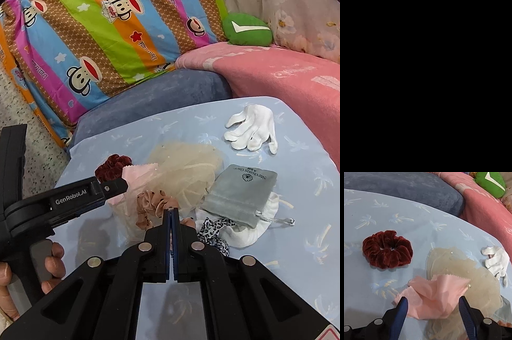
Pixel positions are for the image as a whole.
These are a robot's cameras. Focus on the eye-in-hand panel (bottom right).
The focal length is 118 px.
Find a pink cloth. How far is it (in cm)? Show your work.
Position in the image: (437, 294)
Edge pixels: (430, 279), (432, 319)
Apparent size = sqrt((432 - 430)^2 + (319 - 279)^2) = 40 px
Actual size ≈ 5.3 cm
Depth = focal length * actual size / apparent size = 118 * 5.3 / 40 = 15.6 cm
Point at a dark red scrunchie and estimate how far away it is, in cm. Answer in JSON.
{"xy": [388, 249], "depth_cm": 16.0}
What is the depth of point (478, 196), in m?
0.535
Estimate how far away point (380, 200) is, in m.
0.259
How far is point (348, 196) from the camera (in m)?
0.223
